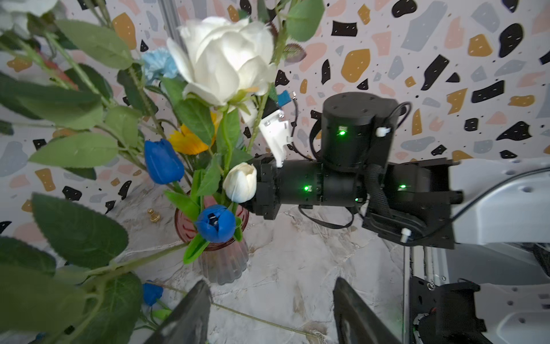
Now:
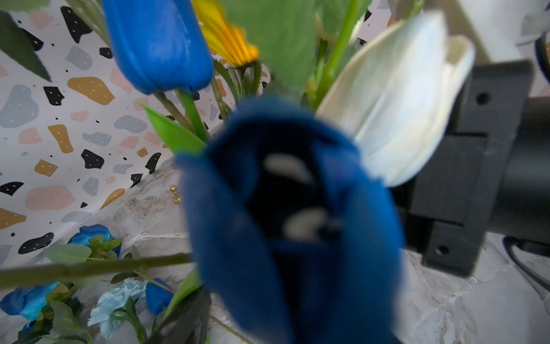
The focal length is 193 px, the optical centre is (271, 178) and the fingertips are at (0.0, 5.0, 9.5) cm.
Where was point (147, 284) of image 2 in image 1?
[143, 285]
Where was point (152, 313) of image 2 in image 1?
[148, 305]
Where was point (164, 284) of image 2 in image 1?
[155, 283]
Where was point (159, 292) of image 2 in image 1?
[153, 288]
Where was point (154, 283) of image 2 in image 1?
[148, 283]
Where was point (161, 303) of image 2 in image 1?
[155, 295]
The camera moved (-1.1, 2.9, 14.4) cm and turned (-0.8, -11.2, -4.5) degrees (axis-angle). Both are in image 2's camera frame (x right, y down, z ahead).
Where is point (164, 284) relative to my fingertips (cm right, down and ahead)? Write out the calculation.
Same point in image 1: (155, 283)
Lens distortion: small
Corrected for the turn = (155, 283) rotated by (0.8, 11.2, 4.5) degrees = (195, 263)
Disparity in x = 195 − 164 = 31 px
Pixels from centre = 195 − 271 = -76 px
Depth = (focal length × move right − pixels from centre × move ahead) ÷ disparity = (193 × (-1.1) − (-76) × 14.4) ÷ 31 = (-212.3 − (-1094.4)) ÷ 31 = 882.1 ÷ 31 = 28.5 cm
Right of the camera ≈ -15.9 cm
Down from the camera ≈ 14.7 cm
From the fingertips = (right, down, depth) − fingertips = (-15.9, 14.7, 28.5) − (0.0, 5.0, 9.5) = (-15.9, 9.7, 19.0) cm
Between the fingers? no
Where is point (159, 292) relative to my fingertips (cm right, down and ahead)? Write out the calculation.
Same point in image 1: (153, 288)
Lens distortion: small
Corrected for the turn = (153, 288) rotated by (0.8, 11.2, 4.5) degrees = (193, 267)
Disparity in x = 193 − 159 = 34 px
Pixels from centre = 193 − 271 = -78 px
Depth = (focal length × move right − pixels from centre × move ahead) ÷ disparity = (193 × (-1.1) − (-78) × 14.4) ÷ 34 = (-212.3 − (-1123.2)) ÷ 34 = 910.9 ÷ 34 = 26.8 cm
Right of the camera ≈ -15.6 cm
Down from the camera ≈ 14.9 cm
From the fingertips = (right, down, depth) − fingertips = (-15.6, 14.9, 26.8) − (0.0, 5.0, 9.5) = (-15.6, 9.9, 17.3) cm
Between the fingers? no
